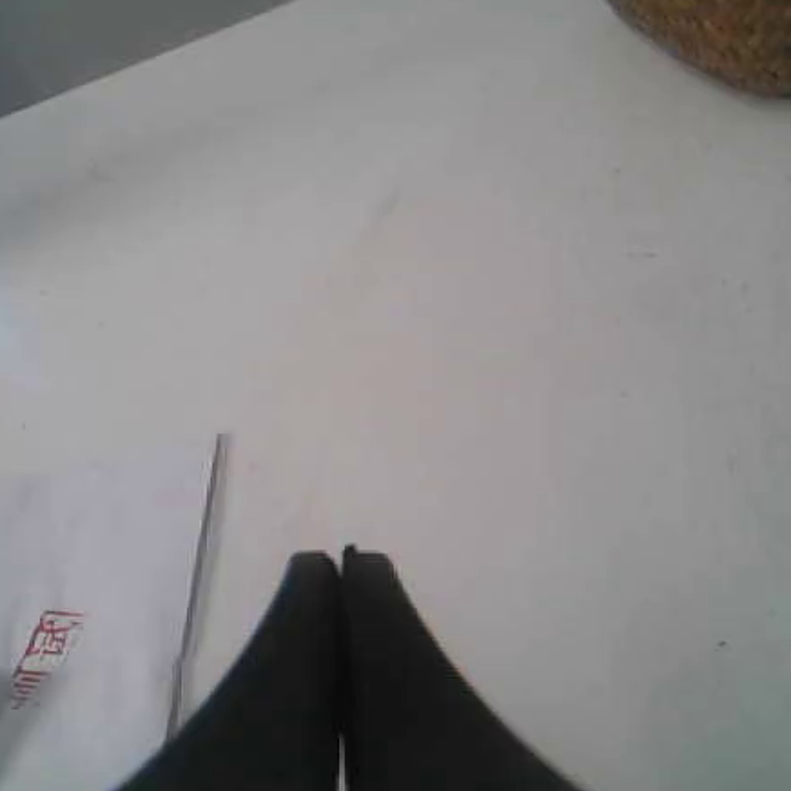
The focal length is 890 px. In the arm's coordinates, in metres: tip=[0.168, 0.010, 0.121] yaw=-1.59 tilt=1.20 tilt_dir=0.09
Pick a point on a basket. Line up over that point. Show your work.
Basket: pixel (766, 28)
Spot straight below the gripper: below the picture
Error right in the picture ~ 0.154 m
Error up in the picture ~ 0.287 m
Picture right, in the arm's axes = (cos(yaw), sin(yaw)) = (cos(-1.59), sin(-1.59)) = (-0.019, -1.000)
Picture up, in the arm's axes = (-sin(yaw), cos(yaw)) = (1.000, -0.019)
Move = error right * picture right + error up * picture up = 0.154 * (-0.019, -1.000) + 0.287 * (1.000, -0.019) = (0.284, -0.159) m
Target = tip + move = (0.168, 0.010) + (0.284, -0.159) = (0.452, -0.149) m
Length of the move = sqrt(0.284**2 + (-0.159)**2) = 0.325 m
Already lined up (within 0.02 m)? 0.325 >= 0.02, so no
